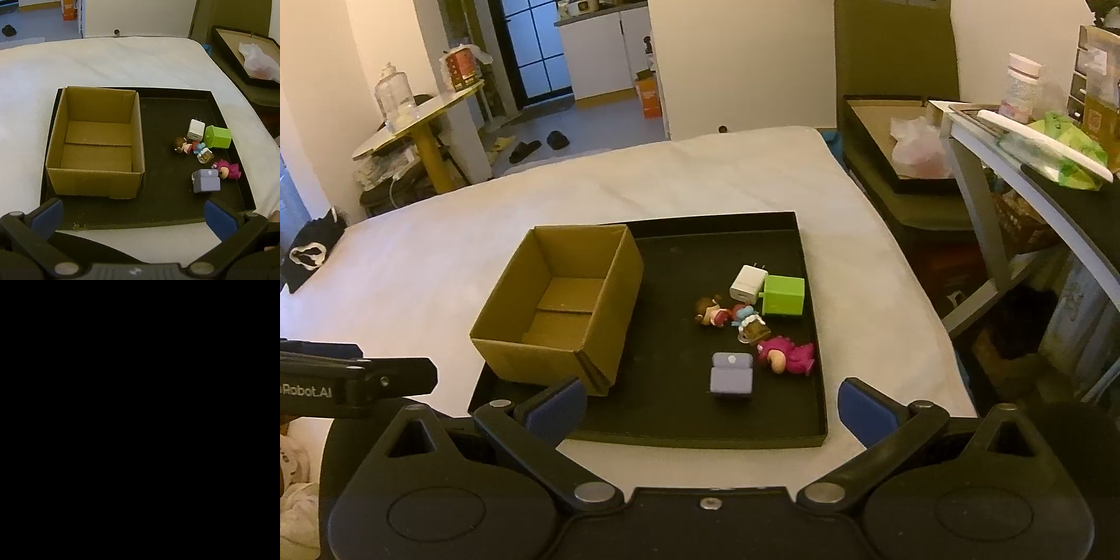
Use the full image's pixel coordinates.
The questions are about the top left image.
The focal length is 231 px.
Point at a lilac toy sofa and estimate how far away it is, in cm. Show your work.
Pixel: (206, 181)
Edge pixels: (205, 168), (206, 192)
Size in pixels = √((206 - 205)² + (192 - 168)²) = 24 px
True size ≈ 4.5 cm
Distance = focal length × true size / size in pixels = 231 × 4.5 / 24 = 43.3 cm
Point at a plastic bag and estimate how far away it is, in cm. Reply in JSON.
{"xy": [252, 60], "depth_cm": 75.5}
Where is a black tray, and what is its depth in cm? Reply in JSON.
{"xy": [162, 212], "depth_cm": 40.4}
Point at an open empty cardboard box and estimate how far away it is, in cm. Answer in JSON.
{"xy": [95, 142], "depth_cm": 47.3}
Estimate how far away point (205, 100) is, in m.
0.613
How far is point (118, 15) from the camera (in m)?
1.606
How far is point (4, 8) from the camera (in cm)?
239.7
